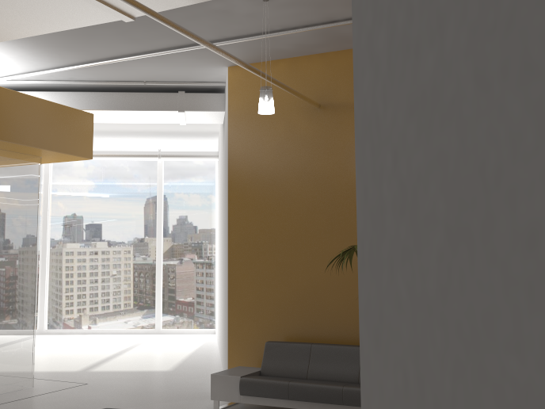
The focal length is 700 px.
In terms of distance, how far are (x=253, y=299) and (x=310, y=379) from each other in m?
1.45

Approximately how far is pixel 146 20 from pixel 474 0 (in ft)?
24.3

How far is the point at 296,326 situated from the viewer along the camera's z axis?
9.17 meters

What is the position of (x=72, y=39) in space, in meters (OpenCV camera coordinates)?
(-2.49, -2.05, 8.54)

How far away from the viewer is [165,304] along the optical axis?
17453 millimetres

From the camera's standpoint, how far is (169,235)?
693 inches

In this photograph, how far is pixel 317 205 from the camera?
361 inches

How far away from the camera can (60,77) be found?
405 inches

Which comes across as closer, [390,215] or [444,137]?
[444,137]

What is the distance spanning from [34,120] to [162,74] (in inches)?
79.0

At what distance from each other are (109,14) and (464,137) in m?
5.89

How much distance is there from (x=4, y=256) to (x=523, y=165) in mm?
9487

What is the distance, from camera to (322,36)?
8.60 metres

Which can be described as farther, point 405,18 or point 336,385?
point 336,385

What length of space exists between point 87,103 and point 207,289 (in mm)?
7828

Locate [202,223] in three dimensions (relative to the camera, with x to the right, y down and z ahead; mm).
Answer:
(-1773, 489, 17702)

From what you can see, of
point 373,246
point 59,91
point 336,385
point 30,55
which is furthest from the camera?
point 59,91

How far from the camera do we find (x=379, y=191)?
1.45 metres

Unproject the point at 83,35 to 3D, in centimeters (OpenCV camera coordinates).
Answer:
(-231, -207, 839)

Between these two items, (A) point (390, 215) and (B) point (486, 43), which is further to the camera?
(A) point (390, 215)

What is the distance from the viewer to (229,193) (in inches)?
383

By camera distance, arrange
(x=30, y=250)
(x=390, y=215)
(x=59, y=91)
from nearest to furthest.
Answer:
(x=390, y=215) < (x=30, y=250) < (x=59, y=91)

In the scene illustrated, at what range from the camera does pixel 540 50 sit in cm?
76
